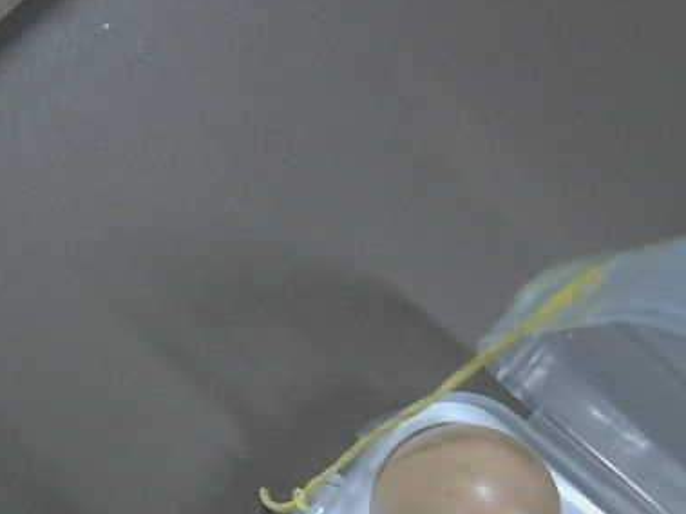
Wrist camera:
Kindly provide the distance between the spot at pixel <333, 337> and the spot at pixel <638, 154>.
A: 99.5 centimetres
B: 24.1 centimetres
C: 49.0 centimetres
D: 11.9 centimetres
D
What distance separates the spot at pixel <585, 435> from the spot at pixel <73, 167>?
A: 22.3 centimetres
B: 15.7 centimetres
B
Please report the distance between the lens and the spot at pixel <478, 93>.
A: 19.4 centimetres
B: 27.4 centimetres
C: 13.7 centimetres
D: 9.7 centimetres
B
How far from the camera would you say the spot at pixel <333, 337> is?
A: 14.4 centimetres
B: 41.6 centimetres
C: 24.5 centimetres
C
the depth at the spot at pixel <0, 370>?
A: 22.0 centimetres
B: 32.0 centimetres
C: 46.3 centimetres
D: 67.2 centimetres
A
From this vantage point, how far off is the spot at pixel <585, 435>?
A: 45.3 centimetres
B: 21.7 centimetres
B
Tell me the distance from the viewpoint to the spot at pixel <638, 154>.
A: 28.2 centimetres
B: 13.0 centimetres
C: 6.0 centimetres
A
